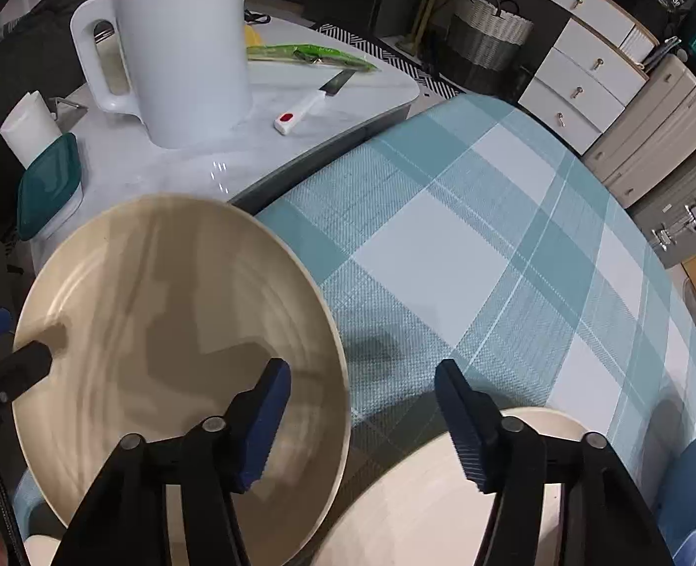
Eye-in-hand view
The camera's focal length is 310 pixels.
farther from lens, the paler cream plate at 422,518 or the teal checked tablecloth at 497,245 - The teal checked tablecloth.
depth at the spot at 291,144 - 30.7 cm.
closer to camera (the spot at 135,159 vs the spot at 557,272) - The spot at 557,272.
